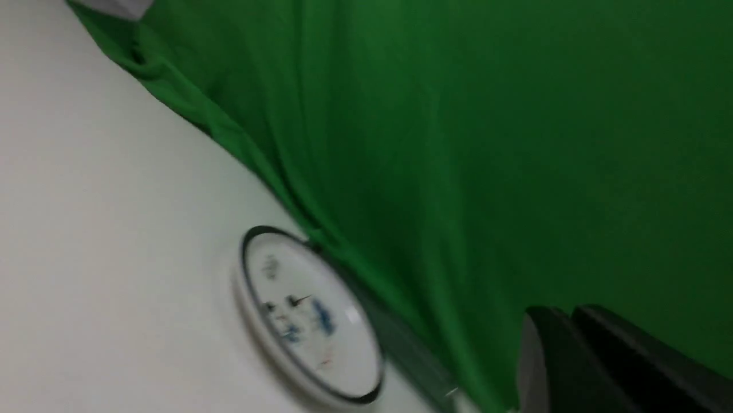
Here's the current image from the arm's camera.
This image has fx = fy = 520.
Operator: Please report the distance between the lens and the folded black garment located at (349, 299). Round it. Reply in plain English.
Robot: I'd need a view that shows the folded black garment, and this one doesn't.
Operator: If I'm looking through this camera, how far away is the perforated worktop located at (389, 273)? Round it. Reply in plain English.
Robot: I'd need a view that shows the perforated worktop, and this one doesn't.
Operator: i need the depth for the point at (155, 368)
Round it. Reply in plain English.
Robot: Close to 32 cm.
